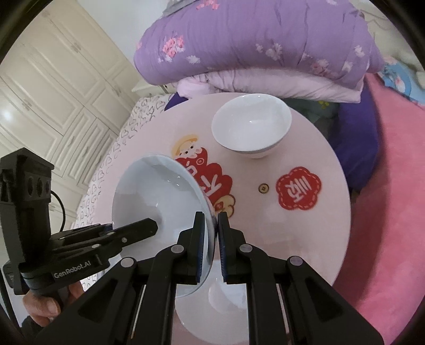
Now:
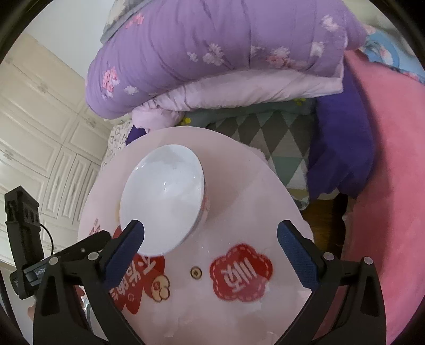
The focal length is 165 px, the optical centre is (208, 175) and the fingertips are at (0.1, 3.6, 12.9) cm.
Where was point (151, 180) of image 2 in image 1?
[238, 116]
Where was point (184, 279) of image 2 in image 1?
[252, 195]
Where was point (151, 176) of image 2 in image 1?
[239, 112]
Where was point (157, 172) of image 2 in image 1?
[244, 110]
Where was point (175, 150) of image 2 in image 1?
[263, 97]
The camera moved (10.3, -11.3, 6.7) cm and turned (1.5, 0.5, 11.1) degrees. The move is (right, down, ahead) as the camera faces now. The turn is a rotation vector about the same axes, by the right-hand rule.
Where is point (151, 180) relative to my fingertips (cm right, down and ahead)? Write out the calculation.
Same point in image 1: (238, 116)
Lens distortion: small
Without the rotation = (238, 116) rotated by (-1.5, -0.5, -11.1) degrees = (225, 116)
Disparity in x = 225 - 151 = 74 px
Pixels from centre = 225 - 208 = 17 px
Depth = (focal length × move right - pixels from centre × move ahead) / disparity = (165 × 10.3 - 17 × 6.7) / 74 = (1699.5 - 113.9) / 74 = 1585.6 / 74 = 21.4 cm
Right of the camera ≈ -7.8 cm
Down from the camera ≈ 0.8 cm
Offset = (right, down, depth) - fingertips = (-7.8, 0.8, 21.4) - (0.1, 3.6, 12.9) = (-7.9, -2.8, 8.5) cm
Between the fingers? no
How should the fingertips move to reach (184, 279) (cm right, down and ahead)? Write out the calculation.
Same point in image 1: (252, 195)
Lens distortion: too large to triangulate
Depth ≈ 18.3 cm
Right of the camera ≈ -3.2 cm
Down from the camera ≈ 13.8 cm
Offset = (right, down, depth) - fingertips = (-3.2, 13.8, 18.3) - (0.1, 3.6, 12.9) = (-3.3, 10.2, 5.4) cm
Between the fingers? no
